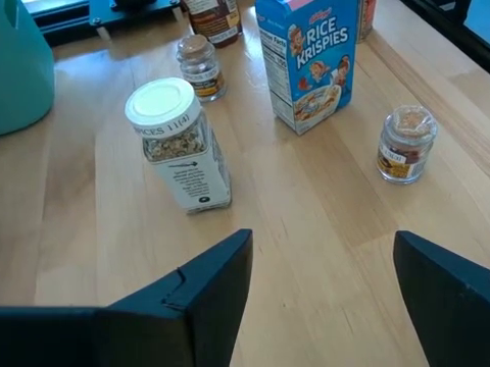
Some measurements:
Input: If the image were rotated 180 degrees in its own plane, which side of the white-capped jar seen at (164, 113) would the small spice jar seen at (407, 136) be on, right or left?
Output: Left.
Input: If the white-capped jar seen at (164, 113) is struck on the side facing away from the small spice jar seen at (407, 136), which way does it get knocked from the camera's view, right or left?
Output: Right.
